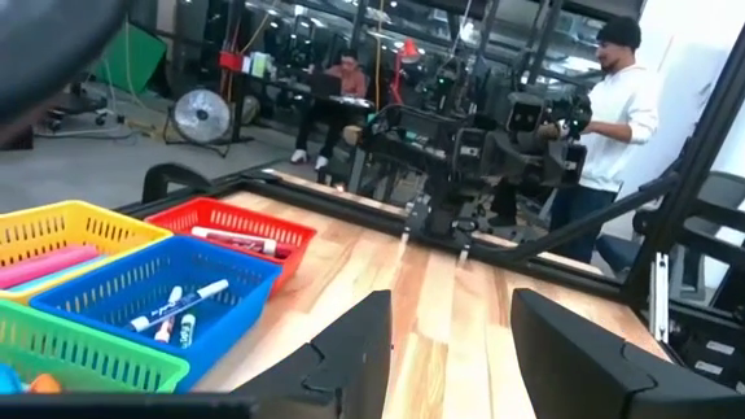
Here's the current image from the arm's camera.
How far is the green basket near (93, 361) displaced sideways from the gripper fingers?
left 21.2 centimetres
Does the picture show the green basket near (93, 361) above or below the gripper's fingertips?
below
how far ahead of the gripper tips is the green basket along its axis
12.0 centimetres
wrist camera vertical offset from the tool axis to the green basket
down 10.6 centimetres
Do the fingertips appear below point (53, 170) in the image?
yes
